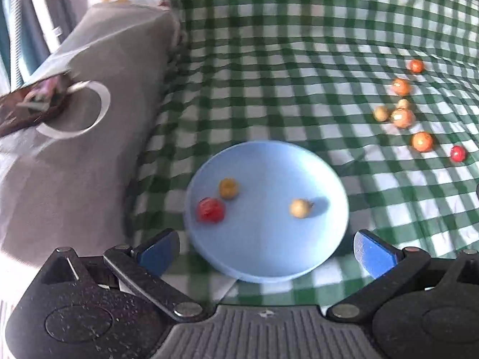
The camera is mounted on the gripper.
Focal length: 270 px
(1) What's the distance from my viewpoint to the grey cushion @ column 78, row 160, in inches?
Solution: I'd say 8.6 inches.
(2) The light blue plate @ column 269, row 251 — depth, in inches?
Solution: Maybe 11.7 inches.
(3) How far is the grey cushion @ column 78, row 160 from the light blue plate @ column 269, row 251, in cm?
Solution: Approximately 23.1 centimetres.
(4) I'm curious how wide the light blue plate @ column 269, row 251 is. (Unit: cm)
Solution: Best guess: 19.5 centimetres.
